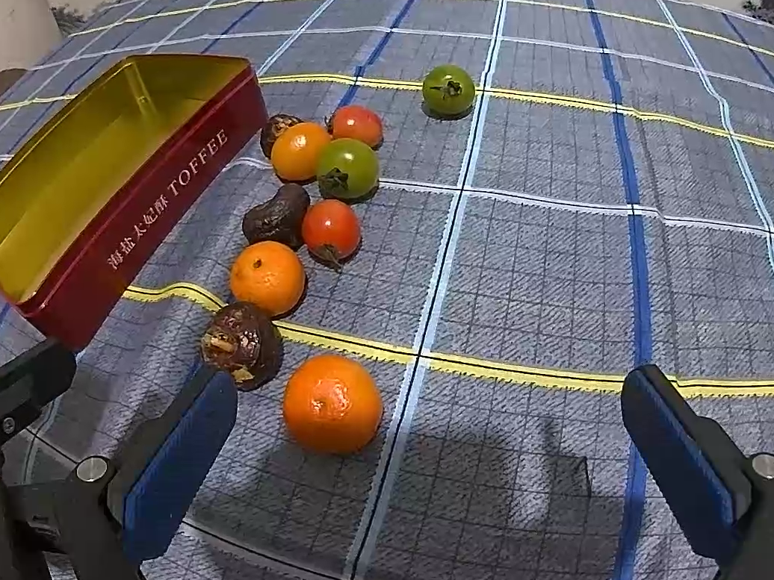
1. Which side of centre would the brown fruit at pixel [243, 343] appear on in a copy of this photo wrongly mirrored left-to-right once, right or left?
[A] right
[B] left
[A] right
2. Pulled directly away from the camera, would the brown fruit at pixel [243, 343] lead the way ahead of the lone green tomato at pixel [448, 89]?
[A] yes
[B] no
[B] no
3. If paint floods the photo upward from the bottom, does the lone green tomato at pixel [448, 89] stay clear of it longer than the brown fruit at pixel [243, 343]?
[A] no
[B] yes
[B] yes
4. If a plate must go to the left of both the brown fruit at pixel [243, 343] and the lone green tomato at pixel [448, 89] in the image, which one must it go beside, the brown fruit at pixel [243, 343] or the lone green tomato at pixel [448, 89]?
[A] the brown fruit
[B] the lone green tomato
[A] the brown fruit
